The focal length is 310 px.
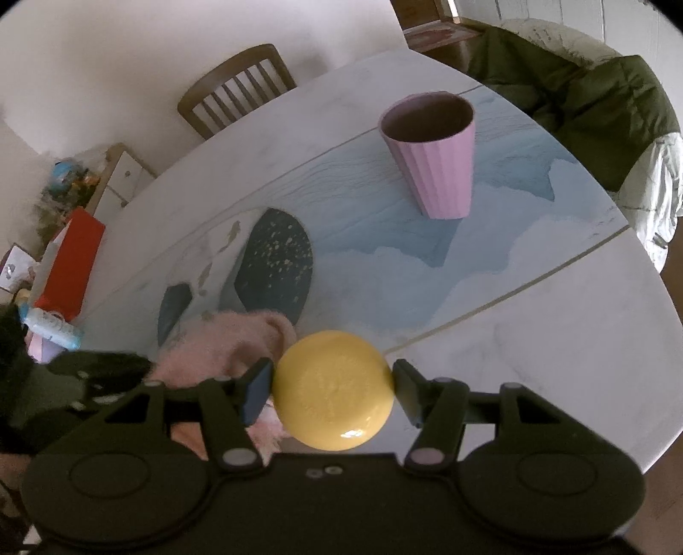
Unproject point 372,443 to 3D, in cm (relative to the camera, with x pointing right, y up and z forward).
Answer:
(2.8, -11.5, 21.9)

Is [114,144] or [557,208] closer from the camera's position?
[557,208]

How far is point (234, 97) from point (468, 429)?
134.7 cm

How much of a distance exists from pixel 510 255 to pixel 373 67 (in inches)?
18.45

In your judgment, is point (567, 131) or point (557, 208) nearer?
point (557, 208)

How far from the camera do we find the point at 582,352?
18.1 centimetres

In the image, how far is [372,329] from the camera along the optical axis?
263 millimetres

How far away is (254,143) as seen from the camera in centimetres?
50.9

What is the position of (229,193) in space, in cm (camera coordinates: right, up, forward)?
(-16.2, 14.9, 45.7)

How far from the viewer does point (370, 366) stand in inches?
5.00

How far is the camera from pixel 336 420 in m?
0.119

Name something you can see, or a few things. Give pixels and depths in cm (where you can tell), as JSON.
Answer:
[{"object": "round table", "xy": [555, 320], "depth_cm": 20.0}, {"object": "green jacket", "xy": [576, 86]}, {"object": "cloth", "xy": [226, 342], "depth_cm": 19.6}, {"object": "wooden chair", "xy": [239, 90], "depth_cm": 106.7}, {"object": "red box", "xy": [73, 265], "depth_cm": 56.4}, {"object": "pink ribbed cup", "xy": [436, 158], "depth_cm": 20.5}]

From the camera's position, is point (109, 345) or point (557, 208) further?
point (109, 345)

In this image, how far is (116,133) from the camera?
3.288 feet

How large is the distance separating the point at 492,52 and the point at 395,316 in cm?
62.4

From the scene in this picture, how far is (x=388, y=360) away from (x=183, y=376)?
152mm

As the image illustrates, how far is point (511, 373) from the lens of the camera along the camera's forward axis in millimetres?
200

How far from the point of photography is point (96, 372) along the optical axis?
0.167 m
